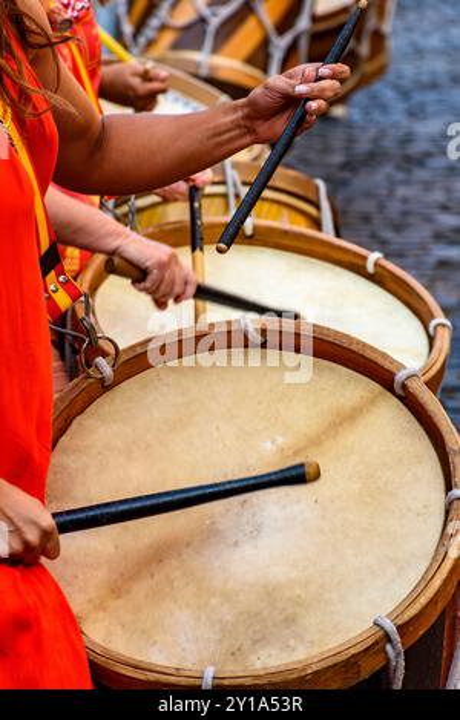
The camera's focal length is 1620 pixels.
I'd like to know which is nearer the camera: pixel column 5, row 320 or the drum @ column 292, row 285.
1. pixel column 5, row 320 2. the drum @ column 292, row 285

1. pixel column 5, row 320

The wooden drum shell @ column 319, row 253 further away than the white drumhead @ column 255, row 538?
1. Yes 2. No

1. Yes

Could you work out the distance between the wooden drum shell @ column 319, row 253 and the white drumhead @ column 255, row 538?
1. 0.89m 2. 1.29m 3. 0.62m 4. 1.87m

3. 0.62m

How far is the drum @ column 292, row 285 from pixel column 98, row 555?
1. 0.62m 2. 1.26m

1. 0.62m

